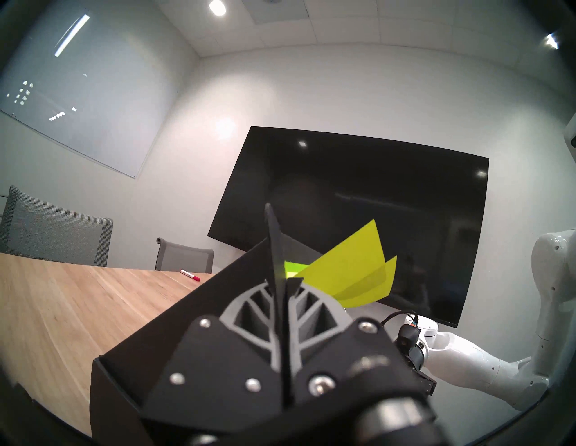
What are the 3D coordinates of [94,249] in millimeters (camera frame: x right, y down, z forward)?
(-772, 117, 770)

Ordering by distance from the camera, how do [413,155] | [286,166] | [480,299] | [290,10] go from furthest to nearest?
[290,10]
[286,166]
[413,155]
[480,299]

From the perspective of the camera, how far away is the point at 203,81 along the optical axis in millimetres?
2394

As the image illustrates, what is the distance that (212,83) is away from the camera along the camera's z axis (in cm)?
230.1

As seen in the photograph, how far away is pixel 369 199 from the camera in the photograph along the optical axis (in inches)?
49.68

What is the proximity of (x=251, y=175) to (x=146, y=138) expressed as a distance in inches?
64.89

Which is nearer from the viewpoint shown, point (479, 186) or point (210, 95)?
point (479, 186)

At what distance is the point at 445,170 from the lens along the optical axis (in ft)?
3.755

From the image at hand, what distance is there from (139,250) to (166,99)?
178.0 centimetres

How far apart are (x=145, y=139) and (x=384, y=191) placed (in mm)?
2553

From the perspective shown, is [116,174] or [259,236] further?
[116,174]

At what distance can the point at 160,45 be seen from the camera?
6.773ft

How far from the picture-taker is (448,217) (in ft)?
3.551

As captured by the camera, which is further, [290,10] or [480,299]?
[290,10]

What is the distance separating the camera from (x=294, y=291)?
0.104 m

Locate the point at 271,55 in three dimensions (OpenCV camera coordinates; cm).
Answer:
(-16.0, -171.5, 209.4)

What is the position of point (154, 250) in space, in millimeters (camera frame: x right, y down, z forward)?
(-1237, 274, 1951)

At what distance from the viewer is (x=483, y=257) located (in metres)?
1.042

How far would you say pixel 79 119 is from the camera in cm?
162.9

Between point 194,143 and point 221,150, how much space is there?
41.2 cm

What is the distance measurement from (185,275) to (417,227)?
4.122 ft

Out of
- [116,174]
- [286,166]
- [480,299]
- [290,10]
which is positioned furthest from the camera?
[116,174]

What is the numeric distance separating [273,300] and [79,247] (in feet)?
3.293
